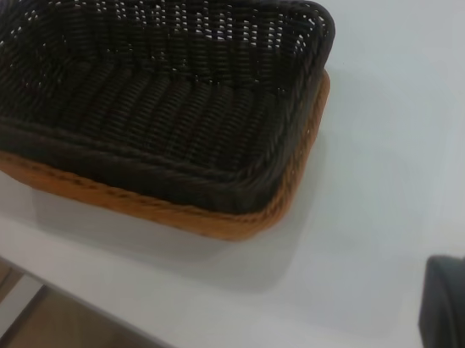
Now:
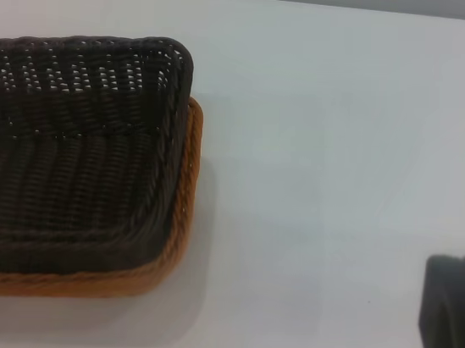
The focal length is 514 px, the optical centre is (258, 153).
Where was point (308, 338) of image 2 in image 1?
[388, 327]
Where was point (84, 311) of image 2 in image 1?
[183, 241]
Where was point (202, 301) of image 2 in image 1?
[291, 263]
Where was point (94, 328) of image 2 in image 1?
[189, 259]
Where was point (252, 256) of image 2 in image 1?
[348, 234]
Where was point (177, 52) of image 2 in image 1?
[321, 19]
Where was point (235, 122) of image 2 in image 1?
[359, 100]
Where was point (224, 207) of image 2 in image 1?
[330, 180]
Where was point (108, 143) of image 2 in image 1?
[235, 94]
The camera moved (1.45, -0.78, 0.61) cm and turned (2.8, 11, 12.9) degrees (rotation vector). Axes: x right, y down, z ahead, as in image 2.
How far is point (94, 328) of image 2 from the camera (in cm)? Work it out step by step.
Match in image 1: (189, 259)
Lens distortion: small
Without the rotation = (189, 259) rotated by (-2.8, -11, -12.9) degrees = (114, 315)
Shift in x = 114 - 94 = 20 px
Pixels from centre = 114 - 258 = -144 px
Depth = (focal length * move right - pixels from centre * move ahead) / shift = (514 * 1.45 - (-144) * 0.61) / 20 = (745.3 - (-87.84)) / 20 = 833.14 / 20 = 41.7 cm
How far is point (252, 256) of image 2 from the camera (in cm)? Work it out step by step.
Match in image 1: (348, 234)
Lens distortion: small
Without the rotation = (348, 234) rotated by (-2.8, -11, -12.9) degrees = (268, 247)
Shift in x = 268 - 252 = 16 px
Pixels from centre = 268 - 258 = 10 px
Depth = (focal length * move right - pixels from centre * move ahead) / shift = (514 * 1.45 - 10 * 0.61) / 16 = (745.3 - 6.1) / 16 = 739.2 / 16 = 46.2 cm
